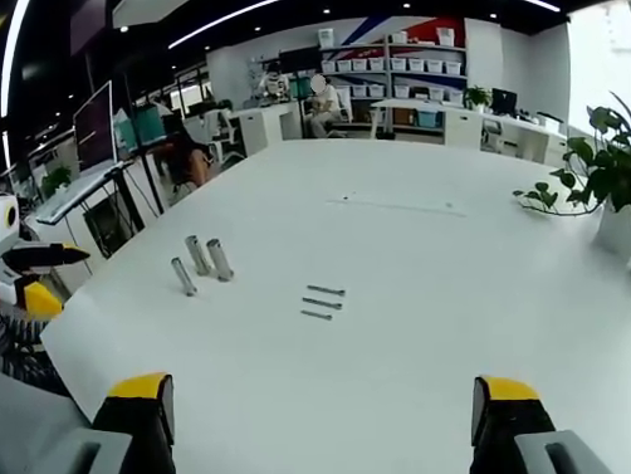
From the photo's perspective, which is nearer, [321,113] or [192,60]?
[321,113]

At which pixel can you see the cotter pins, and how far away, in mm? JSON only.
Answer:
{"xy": [321, 303], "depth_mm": 320}

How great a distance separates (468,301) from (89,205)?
6.830ft

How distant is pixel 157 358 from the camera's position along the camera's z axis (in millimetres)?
260

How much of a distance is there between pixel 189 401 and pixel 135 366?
105 mm

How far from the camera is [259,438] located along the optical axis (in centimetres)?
18.3

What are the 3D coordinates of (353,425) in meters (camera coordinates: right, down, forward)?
(0.035, 0.163, 0.188)

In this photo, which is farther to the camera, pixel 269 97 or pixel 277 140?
pixel 269 97

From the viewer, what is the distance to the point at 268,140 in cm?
342.4

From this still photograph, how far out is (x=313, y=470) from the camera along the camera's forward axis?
0.15 metres

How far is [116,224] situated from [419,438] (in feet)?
8.88

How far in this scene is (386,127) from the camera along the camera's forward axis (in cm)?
476.3

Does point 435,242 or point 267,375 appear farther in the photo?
point 435,242

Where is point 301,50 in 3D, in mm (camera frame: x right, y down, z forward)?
(-198, -2818, 3285)

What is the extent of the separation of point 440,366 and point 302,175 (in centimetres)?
60.6

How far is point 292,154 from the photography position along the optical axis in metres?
0.95

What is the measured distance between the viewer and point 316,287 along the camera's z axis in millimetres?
346

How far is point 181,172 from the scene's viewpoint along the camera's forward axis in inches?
85.30
